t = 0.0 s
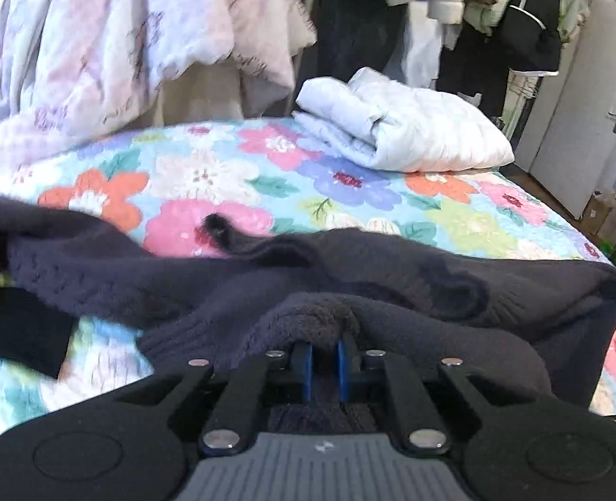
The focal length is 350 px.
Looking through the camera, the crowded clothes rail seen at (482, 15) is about 0.995 m away.
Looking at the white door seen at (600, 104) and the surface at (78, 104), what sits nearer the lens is the surface at (78, 104).
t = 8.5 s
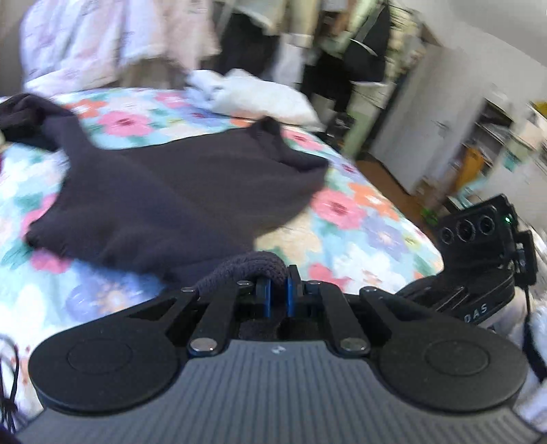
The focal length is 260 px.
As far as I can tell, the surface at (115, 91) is 0.674 m from the camera.
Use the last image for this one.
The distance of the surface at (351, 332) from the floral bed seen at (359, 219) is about 0.556 m.
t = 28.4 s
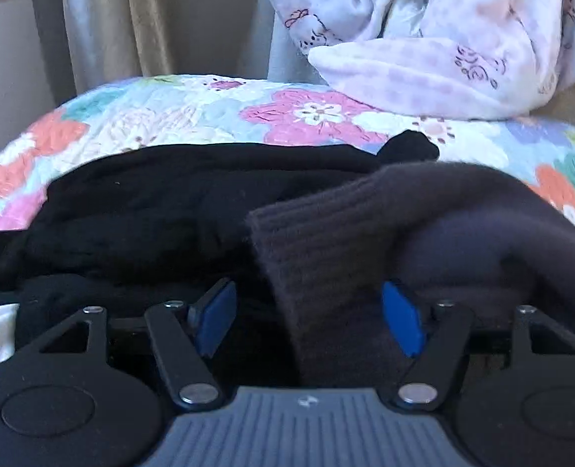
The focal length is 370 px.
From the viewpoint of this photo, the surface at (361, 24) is 0.500 m away.
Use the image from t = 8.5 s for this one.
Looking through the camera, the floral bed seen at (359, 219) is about 0.592 m away.
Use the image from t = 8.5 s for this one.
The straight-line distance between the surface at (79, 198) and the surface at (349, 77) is 1.683 m.
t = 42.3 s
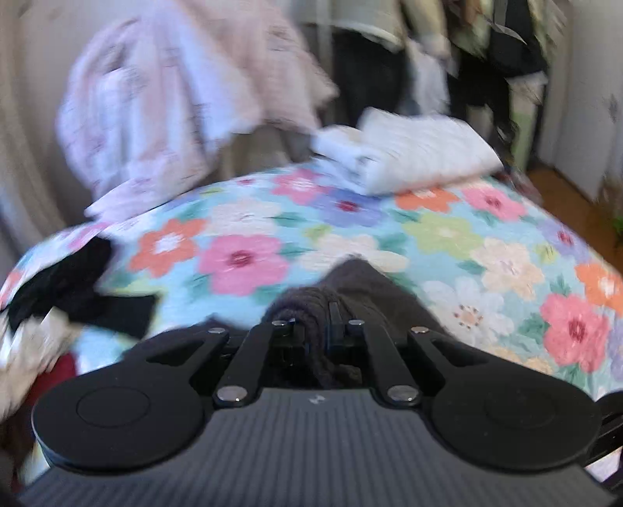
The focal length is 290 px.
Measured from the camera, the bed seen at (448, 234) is 0.527 m away.
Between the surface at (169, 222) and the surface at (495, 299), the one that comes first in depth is the surface at (495, 299).
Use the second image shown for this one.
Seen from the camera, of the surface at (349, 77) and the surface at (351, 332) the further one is the surface at (349, 77).
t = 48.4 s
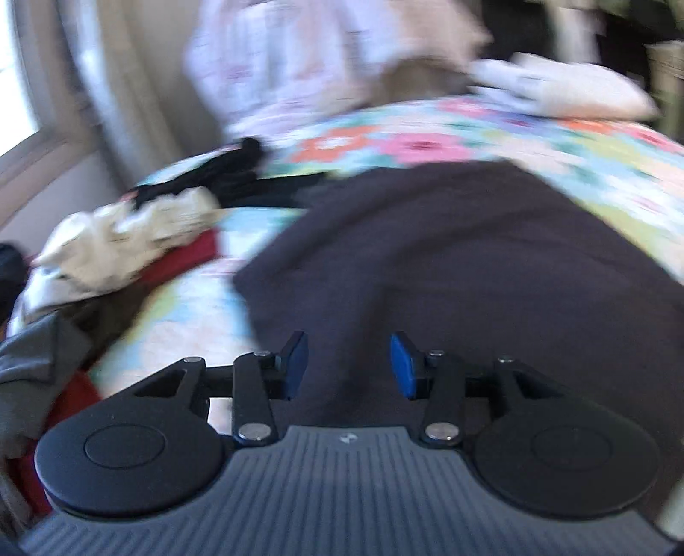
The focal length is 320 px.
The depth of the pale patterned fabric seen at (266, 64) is 0.754 m.
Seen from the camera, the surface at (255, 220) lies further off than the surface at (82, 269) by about 0.147 m.
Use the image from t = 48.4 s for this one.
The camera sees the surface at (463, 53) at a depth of 0.772 m.
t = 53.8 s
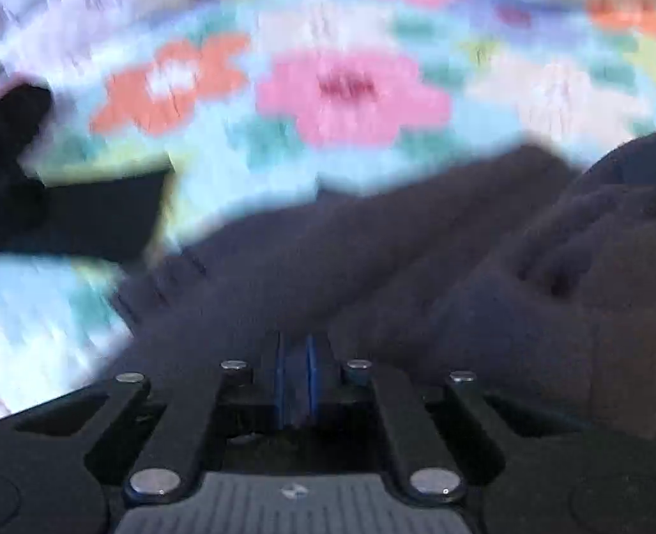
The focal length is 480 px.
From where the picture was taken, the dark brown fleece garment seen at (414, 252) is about 0.213 m away.
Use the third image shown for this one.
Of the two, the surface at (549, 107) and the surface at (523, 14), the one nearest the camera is the surface at (523, 14).
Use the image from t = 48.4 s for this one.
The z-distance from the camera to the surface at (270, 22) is 0.666 m.
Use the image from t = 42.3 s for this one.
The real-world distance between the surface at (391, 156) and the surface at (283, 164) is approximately 0.459 m.
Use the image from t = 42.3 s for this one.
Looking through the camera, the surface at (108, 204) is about 0.631 m away.
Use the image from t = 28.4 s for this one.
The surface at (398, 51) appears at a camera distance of 0.401 m.
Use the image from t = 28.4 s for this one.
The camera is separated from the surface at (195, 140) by 0.358 m.
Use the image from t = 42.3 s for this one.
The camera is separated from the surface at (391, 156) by 0.605 m.
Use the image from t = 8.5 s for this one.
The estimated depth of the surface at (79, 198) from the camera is 0.312 m.
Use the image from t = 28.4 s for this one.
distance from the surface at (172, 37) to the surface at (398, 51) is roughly 0.632 m
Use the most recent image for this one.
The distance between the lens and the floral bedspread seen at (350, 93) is 0.379 m.
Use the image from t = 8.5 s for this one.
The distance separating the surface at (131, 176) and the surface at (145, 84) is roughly 0.838 m.
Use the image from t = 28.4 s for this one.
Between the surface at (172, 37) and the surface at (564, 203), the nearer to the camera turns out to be the surface at (564, 203).
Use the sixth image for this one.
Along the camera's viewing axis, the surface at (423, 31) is 0.447 m out.
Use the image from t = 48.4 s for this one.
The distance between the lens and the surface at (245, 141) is 0.562 m.
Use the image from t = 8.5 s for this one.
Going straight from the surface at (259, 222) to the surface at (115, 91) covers 0.725 m.
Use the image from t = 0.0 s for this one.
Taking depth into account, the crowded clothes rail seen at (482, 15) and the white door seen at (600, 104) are 1.968 m apart.
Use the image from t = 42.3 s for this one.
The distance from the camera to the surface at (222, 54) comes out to 0.629 m.
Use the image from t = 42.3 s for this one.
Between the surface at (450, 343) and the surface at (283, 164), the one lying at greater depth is the surface at (283, 164).
